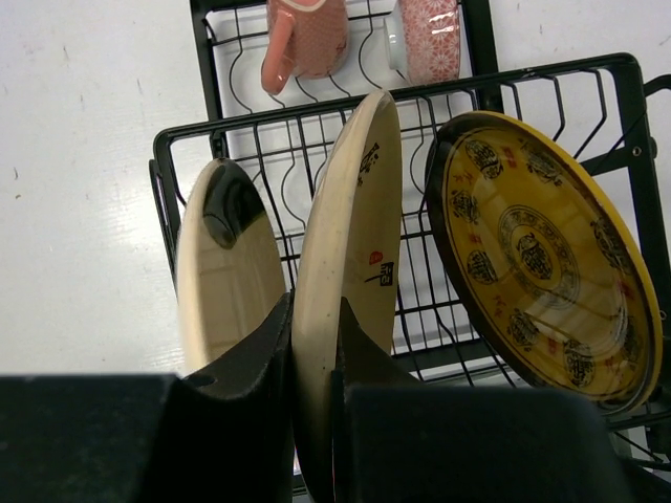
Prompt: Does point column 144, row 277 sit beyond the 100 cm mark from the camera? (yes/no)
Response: no

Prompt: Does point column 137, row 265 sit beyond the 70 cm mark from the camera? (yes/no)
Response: no

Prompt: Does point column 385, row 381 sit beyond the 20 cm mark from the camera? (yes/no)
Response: no

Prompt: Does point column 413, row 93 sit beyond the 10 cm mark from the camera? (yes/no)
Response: yes

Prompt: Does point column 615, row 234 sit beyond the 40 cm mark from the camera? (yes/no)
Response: no

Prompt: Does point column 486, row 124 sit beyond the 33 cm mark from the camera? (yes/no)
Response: no

